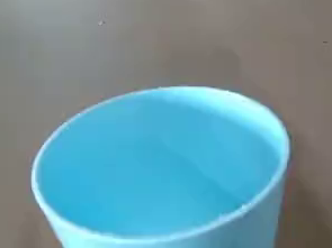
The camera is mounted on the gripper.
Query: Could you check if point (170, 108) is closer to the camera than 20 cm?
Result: yes
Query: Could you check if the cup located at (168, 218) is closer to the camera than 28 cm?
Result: yes
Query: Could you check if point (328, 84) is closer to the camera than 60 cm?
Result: yes
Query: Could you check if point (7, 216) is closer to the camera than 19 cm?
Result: no
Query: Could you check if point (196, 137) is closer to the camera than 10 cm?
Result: no
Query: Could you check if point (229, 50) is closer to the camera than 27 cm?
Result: no
